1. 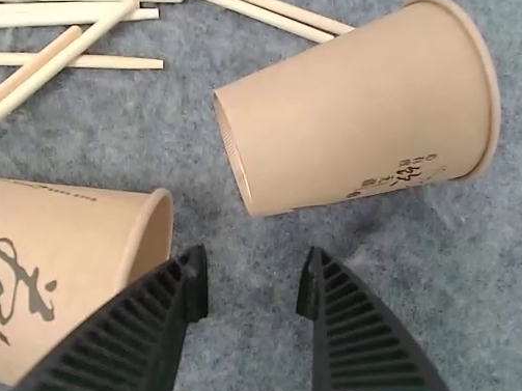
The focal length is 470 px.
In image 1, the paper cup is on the right.
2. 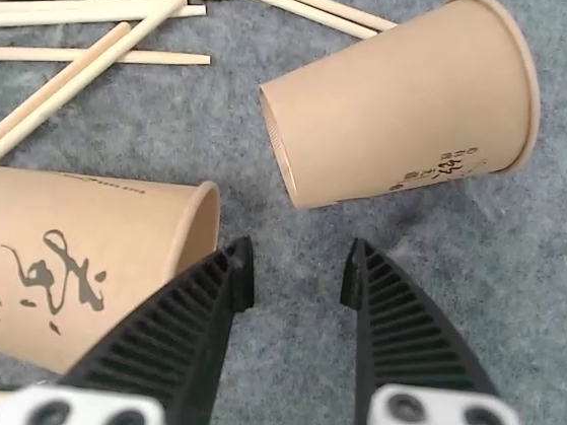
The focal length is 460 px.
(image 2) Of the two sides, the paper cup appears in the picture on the right.
